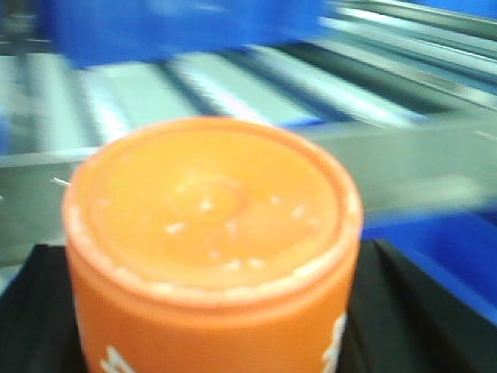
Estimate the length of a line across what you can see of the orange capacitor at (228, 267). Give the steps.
True span ≈ 4.1 cm
Edge pixels: (69, 267), (355, 267)
Span in the image = 355 − 69 = 286 px
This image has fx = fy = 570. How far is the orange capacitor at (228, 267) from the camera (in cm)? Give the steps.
Depth = focal length × true span ÷ span in the image = 570 × 4.1 ÷ 286 = 8.2 cm
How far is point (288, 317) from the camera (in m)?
0.075
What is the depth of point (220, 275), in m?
0.075
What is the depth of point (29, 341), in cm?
8.5
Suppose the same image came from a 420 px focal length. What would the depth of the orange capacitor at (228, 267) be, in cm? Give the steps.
Depth = focal length × true span ÷ span in the image = 420 × 4.1 ÷ 286 = 6.0 cm
